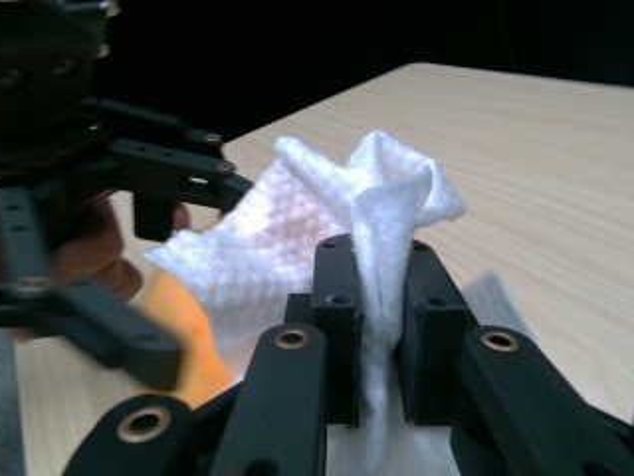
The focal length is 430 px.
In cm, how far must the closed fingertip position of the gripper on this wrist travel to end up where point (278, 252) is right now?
2.2

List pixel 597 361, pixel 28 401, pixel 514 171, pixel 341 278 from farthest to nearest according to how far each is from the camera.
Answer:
pixel 514 171 → pixel 28 401 → pixel 597 361 → pixel 341 278

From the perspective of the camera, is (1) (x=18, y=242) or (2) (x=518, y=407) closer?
(2) (x=518, y=407)

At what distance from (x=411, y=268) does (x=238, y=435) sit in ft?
0.163

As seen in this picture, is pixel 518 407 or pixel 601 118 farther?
pixel 601 118

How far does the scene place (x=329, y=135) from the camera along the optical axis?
506 mm

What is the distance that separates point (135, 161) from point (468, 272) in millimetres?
206

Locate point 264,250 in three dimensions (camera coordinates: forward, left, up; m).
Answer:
(0.116, 0.014, -0.003)

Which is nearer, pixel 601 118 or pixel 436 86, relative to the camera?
pixel 601 118

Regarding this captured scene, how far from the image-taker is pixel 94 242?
0.626ft

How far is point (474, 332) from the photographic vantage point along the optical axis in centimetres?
6.9

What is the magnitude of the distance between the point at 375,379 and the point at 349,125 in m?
0.468

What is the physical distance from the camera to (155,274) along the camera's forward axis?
34.6cm

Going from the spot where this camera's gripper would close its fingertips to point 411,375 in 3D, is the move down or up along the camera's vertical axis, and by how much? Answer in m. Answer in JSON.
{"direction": "down", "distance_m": 0.018}

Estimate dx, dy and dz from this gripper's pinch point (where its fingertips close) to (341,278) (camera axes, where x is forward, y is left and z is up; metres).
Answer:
(-0.031, 0.007, -0.001)

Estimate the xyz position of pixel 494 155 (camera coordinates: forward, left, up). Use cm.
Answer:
(39.1, -16.3, 7.6)

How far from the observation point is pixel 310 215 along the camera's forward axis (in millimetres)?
121

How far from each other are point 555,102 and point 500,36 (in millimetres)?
1200

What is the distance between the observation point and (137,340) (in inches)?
4.57

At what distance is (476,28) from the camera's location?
134.1 centimetres

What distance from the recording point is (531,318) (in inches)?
9.35

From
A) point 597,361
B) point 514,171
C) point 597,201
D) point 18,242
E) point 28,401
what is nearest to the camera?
point 18,242

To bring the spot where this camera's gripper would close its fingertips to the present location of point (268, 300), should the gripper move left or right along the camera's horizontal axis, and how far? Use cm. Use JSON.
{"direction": "left", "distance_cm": 2.3}

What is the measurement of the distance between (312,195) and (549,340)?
17.4 centimetres

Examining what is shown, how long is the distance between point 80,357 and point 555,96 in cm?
51.7

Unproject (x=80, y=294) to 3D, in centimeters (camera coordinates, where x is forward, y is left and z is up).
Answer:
(12.3, 6.7, -1.6)

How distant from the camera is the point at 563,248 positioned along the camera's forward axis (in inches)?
10.85
